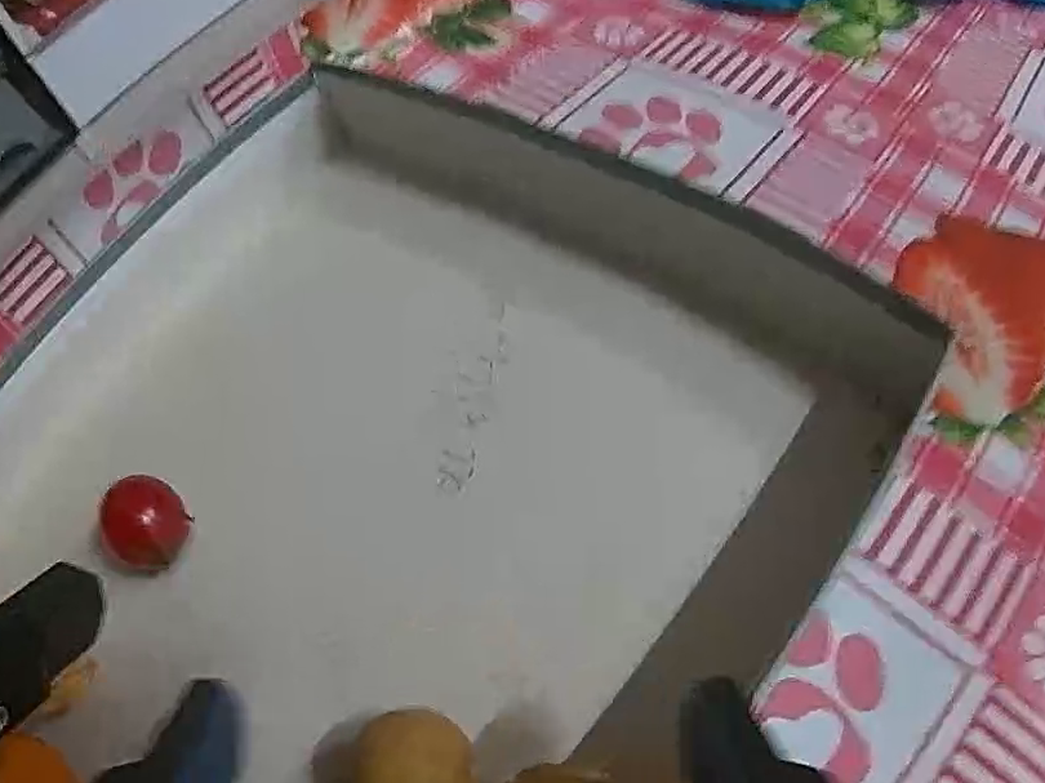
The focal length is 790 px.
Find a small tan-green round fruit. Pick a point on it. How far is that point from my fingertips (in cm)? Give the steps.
Where the fingertips would meet: at (464, 709), depth ≈ 12.9 cm
Small tan-green round fruit: at (410, 777), depth ≈ 14.2 cm
Ahead = object depth - fingertip depth = 14.2 - 12.9 = 1.3 cm
Right of the fingertips ≈ -1.0 cm
Down from the fingertips ≈ 1.7 cm
Total distance = √(ahead² + right² + down²) = √(1.3² + (-1.0)² + 1.7²) = 2.4 cm
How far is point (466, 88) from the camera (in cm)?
26.3
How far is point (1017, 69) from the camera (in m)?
0.214
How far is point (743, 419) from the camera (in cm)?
18.0
